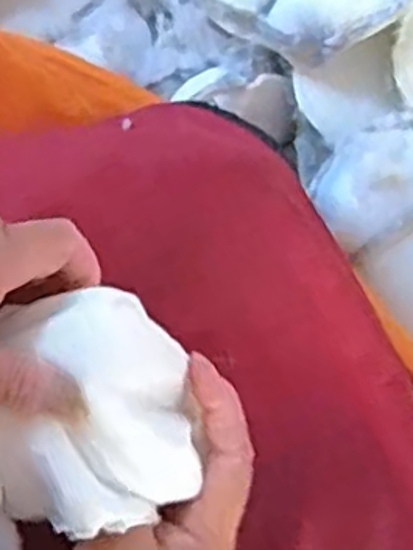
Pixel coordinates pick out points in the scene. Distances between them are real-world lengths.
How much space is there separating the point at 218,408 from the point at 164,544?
58 mm

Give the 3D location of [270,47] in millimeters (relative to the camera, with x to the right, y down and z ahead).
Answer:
(48, -172, 655)

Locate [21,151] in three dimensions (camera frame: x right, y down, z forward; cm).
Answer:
(-10.8, -7.2, 49.5)

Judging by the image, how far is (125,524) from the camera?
0.353 m

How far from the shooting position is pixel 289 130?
2.285 ft

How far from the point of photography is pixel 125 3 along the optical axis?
721 mm

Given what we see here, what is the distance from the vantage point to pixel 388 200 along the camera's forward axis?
62.5 cm

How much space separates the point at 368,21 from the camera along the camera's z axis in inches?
23.98

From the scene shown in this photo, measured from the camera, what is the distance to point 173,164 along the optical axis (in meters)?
0.485

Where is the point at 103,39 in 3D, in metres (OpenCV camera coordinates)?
(-0.084, -0.195, 0.702)

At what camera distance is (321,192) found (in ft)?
2.099

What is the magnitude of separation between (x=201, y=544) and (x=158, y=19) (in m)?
0.459

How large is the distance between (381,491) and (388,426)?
0.120ft

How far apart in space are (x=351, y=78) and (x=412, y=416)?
0.266 meters

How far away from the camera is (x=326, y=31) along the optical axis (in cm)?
61.7

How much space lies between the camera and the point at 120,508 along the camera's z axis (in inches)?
13.98
